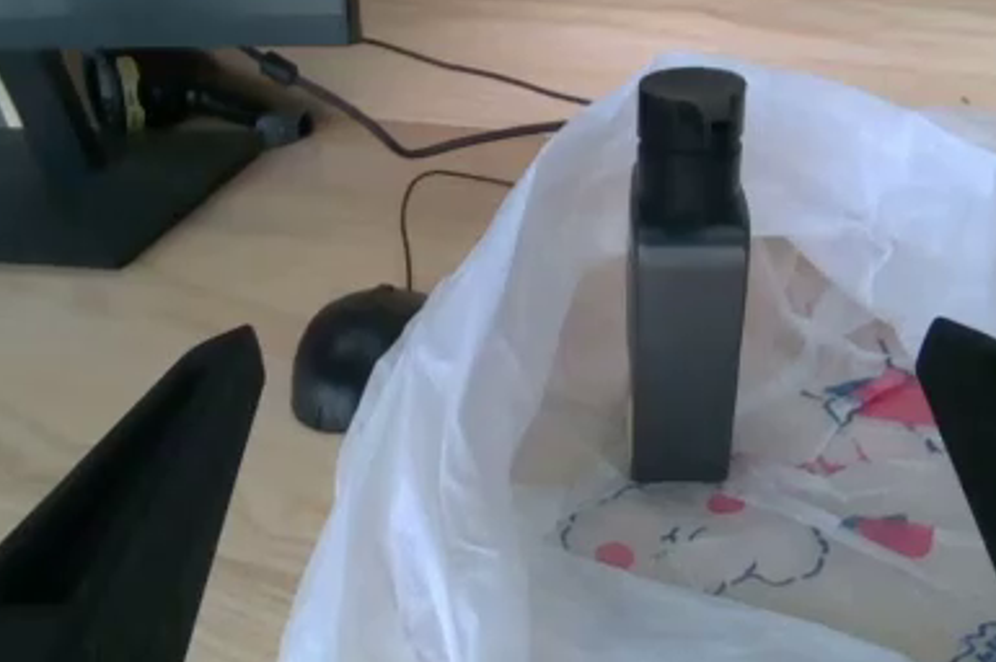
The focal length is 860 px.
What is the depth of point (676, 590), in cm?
26.6
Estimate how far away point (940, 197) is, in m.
0.351
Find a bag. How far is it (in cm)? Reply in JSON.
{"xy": [580, 640], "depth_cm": 24.9}
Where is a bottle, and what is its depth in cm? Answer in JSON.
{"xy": [689, 218], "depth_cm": 25.6}
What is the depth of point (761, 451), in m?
0.321
